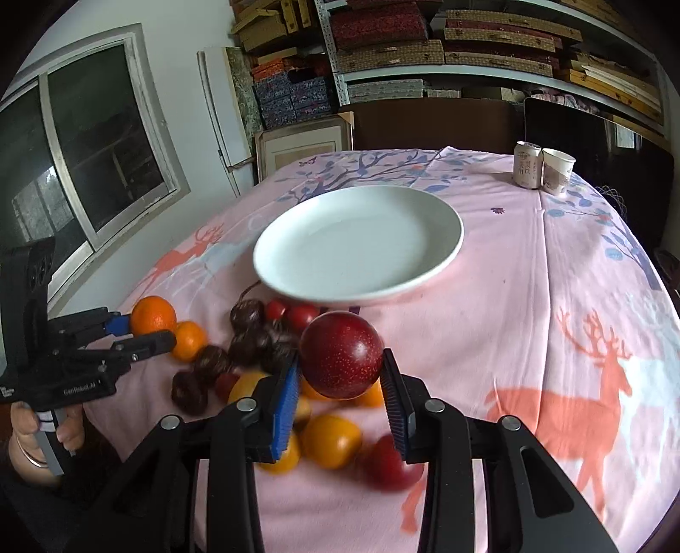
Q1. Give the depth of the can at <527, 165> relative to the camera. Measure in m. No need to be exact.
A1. 0.37 m.

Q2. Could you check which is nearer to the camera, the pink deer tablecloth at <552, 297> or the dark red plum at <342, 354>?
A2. The dark red plum.

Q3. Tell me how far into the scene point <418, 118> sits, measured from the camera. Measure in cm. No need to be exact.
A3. 103 cm.

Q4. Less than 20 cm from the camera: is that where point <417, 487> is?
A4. Yep.

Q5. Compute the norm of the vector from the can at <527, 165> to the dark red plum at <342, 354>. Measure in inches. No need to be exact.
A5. 21 in.

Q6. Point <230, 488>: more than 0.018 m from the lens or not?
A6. Yep.

